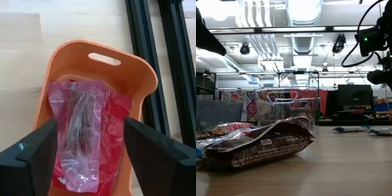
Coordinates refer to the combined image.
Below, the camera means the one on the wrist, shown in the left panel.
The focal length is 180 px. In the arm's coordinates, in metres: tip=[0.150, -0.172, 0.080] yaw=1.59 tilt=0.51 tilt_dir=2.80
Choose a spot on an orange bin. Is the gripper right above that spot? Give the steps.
Orange bin: pixel (134, 82)
Going straight down, the gripper lands at: (77, 124)
Offset right in the picture ≈ 0.062 m
Offset up in the picture ≈ 0.043 m
Picture right, in the arm's axes = (cos(yaw), sin(yaw)) = (cos(1.59), sin(1.59)) = (-0.019, 1.000)
Picture up, in the arm's axes = (-sin(yaw), cos(yaw)) = (-1.000, -0.019)
Move = offset right · picture right + offset up · picture up = 0.062 · (-0.019, 1.000) + 0.043 · (-1.000, -0.019) = (-0.044, 0.061) m
Goal = tip + move = (0.150, -0.172) + (-0.044, 0.061) = (0.106, -0.111) m
Length of the move = √((-0.044)² + 0.061²) = 0.075 m
Lined up (within 0.02 m)? 0.075 ≥ 0.02, so no
